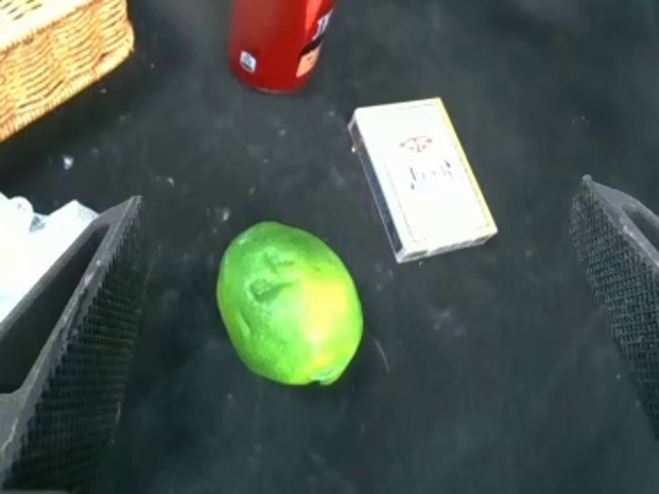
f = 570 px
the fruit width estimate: 6.0 cm
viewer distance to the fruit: 24.8 cm
